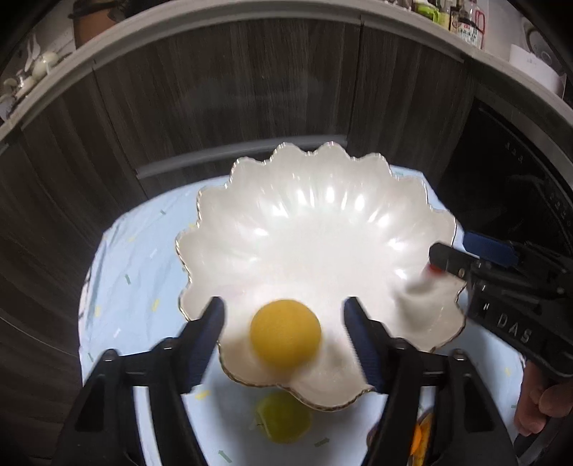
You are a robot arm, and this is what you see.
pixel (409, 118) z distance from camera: 19 in
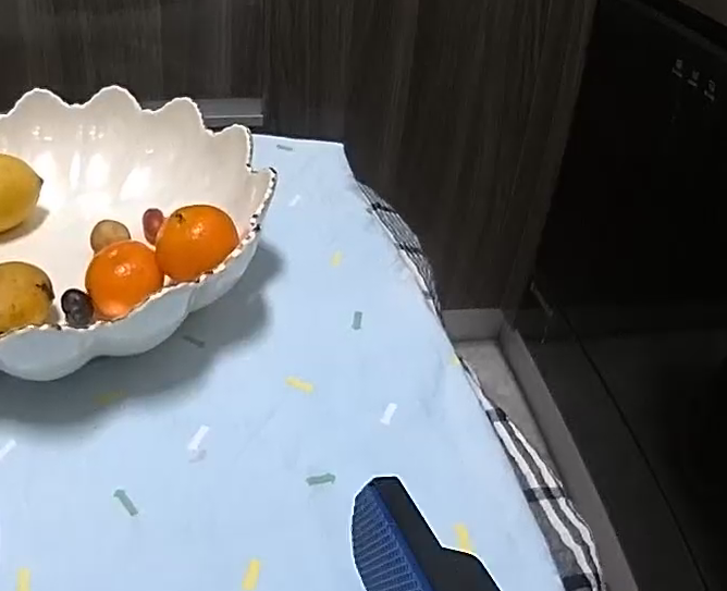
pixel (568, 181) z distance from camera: 34 in
